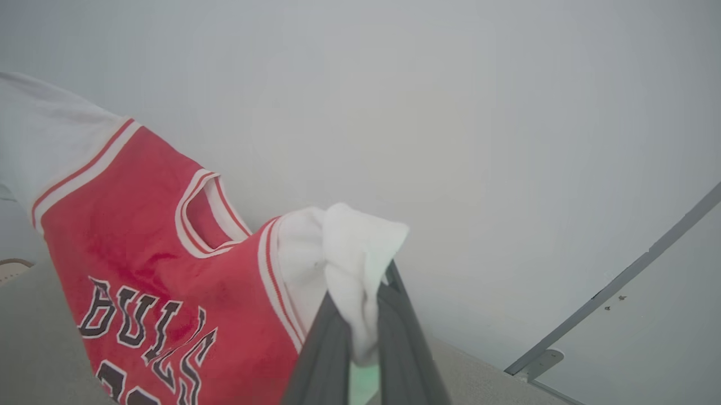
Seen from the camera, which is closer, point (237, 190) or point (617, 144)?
point (617, 144)

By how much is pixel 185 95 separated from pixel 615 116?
0.768 metres

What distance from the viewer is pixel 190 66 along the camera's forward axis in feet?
1.823

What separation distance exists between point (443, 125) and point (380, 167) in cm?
13.4

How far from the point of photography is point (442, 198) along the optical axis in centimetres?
50.9

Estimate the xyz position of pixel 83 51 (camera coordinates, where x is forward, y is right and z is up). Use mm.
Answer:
(651, -677, 372)

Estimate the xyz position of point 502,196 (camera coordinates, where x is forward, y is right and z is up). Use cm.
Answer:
(46.9, 24.0, 1.0)

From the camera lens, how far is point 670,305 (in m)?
0.487

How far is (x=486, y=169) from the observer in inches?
17.87

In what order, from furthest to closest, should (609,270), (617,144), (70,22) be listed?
(70,22)
(609,270)
(617,144)

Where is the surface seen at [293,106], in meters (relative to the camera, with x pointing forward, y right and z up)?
(0.517, -0.122, 0.179)

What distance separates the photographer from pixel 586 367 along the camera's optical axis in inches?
24.96

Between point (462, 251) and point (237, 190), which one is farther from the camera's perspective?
point (237, 190)

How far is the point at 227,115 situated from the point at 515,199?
22.80 inches

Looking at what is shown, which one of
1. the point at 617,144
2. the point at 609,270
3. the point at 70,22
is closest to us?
the point at 617,144

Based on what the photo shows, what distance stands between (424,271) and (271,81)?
0.493 meters

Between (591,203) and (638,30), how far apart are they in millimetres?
239

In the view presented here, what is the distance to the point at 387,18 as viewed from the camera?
0.389 meters

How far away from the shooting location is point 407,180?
20.23 inches

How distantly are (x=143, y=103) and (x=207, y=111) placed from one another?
0.205m

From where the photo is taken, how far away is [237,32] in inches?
18.94

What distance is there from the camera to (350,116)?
1.605 ft

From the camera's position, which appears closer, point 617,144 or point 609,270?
point 617,144
